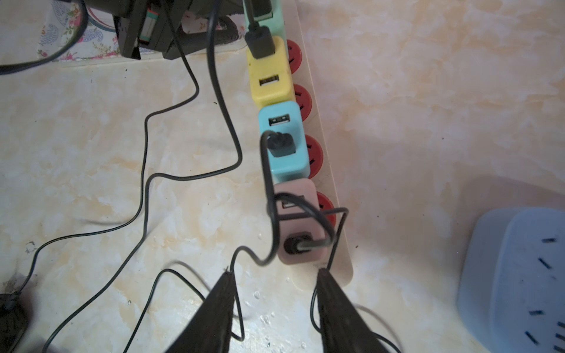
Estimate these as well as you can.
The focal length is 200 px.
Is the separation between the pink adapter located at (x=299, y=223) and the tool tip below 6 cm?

Yep.

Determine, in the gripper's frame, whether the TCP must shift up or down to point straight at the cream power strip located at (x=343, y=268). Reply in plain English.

Move the gripper down.

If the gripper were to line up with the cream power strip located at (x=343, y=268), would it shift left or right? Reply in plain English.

I'm going with right.

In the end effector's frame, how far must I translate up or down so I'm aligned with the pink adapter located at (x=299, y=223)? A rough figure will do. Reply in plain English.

It's 2 cm up.

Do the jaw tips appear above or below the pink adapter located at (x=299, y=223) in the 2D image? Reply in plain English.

The jaw tips appear below the pink adapter located at (x=299, y=223) in the 2D image.

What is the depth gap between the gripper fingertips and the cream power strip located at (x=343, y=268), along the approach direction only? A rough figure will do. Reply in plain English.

About 4 cm, forward only.

